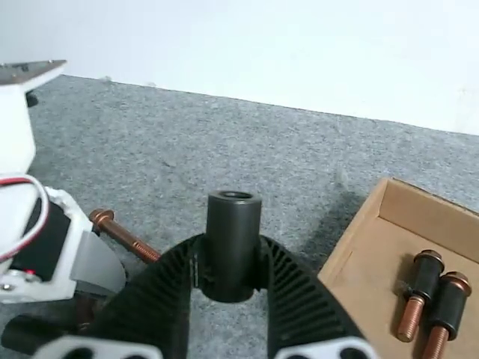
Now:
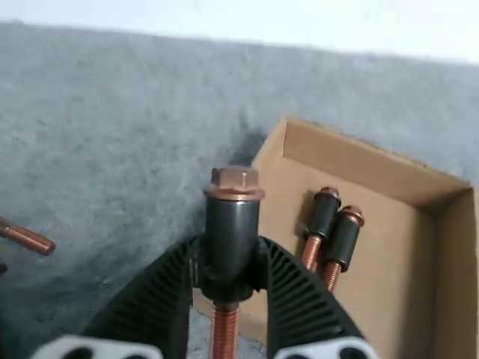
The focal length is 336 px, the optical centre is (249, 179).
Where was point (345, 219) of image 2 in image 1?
[450, 284]
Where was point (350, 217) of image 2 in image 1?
[455, 283]
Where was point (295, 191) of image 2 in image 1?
[392, 251]
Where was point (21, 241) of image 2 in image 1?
[143, 255]
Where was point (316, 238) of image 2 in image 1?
[419, 299]
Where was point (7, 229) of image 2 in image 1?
[134, 244]
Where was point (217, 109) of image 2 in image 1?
[313, 168]
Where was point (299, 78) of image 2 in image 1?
[391, 149]
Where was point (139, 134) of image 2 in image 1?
[244, 180]
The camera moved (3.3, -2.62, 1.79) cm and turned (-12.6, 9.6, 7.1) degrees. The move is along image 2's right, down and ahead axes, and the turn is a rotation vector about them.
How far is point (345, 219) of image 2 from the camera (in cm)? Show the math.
In image 1: (450, 284)
Lens distortion: small
Without the rotation = (450, 284) rotated by (12.6, -9.6, -7.1) degrees = (380, 183)
Shift in y = 183 - 219 = -36 px
Pixels from centre = 183 - 179 = 4 px
Depth = (focal length * move down - pixels from centre * move ahead) / shift = (336 * (-2.62) - 4 * 1.79) / (-36) = (-880.32 - 7.16) / (-36) = -887.48 / (-36) = 24.7 cm
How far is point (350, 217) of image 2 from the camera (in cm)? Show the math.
In image 1: (455, 283)
Lens distortion: small
Without the rotation = (455, 283) rotated by (12.6, -9.6, -7.1) degrees = (384, 181)
Shift in y = 181 - 217 = -36 px
Pixels from centre = 181 - 179 = 2 px
Depth = (focal length * move down - pixels from centre * move ahead) / shift = (336 * (-2.62) - 2 * 1.79) / (-36) = (-880.32 - 3.58) / (-36) = -883.9 / (-36) = 24.6 cm
